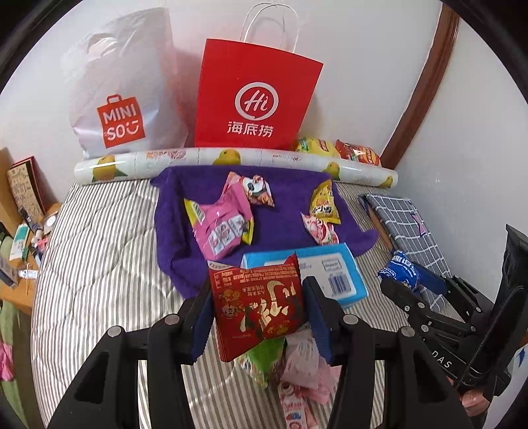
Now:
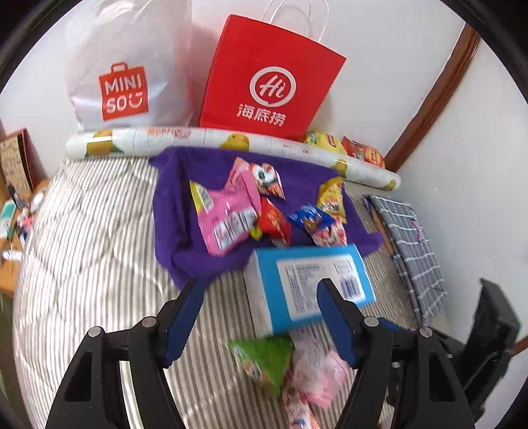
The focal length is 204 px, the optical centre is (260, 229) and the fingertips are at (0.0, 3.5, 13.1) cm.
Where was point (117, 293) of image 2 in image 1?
[126, 299]
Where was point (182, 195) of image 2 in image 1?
[180, 210]
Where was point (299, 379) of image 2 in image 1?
[291, 372]
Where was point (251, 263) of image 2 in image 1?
[242, 266]
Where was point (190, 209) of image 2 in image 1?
[187, 221]
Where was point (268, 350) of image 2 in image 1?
[260, 345]
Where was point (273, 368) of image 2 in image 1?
[261, 360]
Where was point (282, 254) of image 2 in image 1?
[270, 256]
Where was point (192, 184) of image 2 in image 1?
[187, 200]
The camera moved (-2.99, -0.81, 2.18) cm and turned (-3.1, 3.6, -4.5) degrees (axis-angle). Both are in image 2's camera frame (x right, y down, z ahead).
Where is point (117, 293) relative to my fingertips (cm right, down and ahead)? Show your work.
Match in image 1: (126, 299)
Lens distortion: large, but it mostly cancels out here
Without the rotation = (126, 299) rotated by (3.1, -3.6, 4.5) degrees = (104, 278)
Disparity in y = 278 - 293 = -15 px
Pixels from centre = 278 - 229 = 49 px
Depth = (focal length * move down - pixels from centre * move ahead) / disparity = (204 * (-0.81) - 49 * 2.18) / (-15) = (-165.24 - 106.82) / (-15) = -272.06 / (-15) = 18.1 cm
Right of the camera: about -16.3 cm
Down from the camera: about 7.3 cm
Offset = (right, down, depth) - fingertips = (-16.3, 7.3, 18.1) - (0.0, 3.5, 13.1) = (-16.3, 3.8, 5.0) cm
Between the fingers? no
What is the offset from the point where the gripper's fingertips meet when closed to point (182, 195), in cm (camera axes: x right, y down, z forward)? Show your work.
Match in image 1: (180, 210)
Lens distortion: small
Without the rotation = (180, 210) rotated by (3.1, -3.6, 4.5) degrees = (166, 191)
Disparity in x = 166 - 182 = -16 px
Pixels from centre = 166 - 260 = -94 px
Depth = (focal length * move right - pixels from centre * move ahead) / disparity = (204 * (-2.99) - (-94) * 2.18) / (-16) = (-609.96 - (-204.92)) / (-16) = -405.04 / (-16) = 25.3 cm
Right of the camera: about -10.2 cm
Down from the camera: about -4.4 cm
Offset = (right, down, depth) - fingertips = (-10.2, -4.4, 25.3) - (0.0, 3.5, 13.1) = (-10.2, -7.9, 12.2) cm
Between the fingers? no
